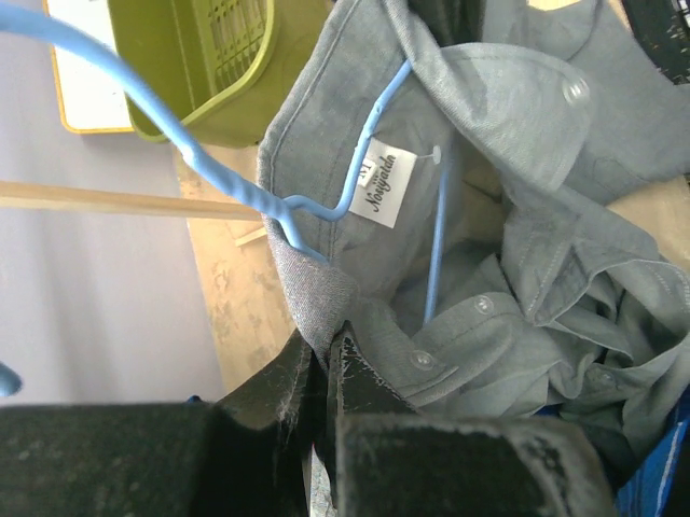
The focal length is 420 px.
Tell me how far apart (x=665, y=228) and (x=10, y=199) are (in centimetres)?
56.5

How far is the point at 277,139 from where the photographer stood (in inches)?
5.87

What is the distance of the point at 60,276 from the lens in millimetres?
593

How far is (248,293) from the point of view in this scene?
698 millimetres

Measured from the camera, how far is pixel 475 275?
0.262m

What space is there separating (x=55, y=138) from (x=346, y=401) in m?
0.751

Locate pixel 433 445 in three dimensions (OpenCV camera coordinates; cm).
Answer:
(0.6, 1.4, 3.1)

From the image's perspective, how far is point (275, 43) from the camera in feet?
1.459

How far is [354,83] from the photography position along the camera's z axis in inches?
6.24

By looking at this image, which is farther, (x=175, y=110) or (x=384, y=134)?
(x=175, y=110)

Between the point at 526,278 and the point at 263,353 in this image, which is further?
the point at 263,353

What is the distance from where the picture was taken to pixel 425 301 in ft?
0.742

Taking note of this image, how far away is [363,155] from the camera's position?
16.6 cm

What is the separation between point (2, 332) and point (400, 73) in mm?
607

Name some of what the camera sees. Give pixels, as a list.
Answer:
- hanger [206,166]

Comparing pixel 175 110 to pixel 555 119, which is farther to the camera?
pixel 175 110

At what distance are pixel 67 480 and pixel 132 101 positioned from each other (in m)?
0.663

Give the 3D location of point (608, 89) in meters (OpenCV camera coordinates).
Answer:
(0.254, -0.170, 0.409)
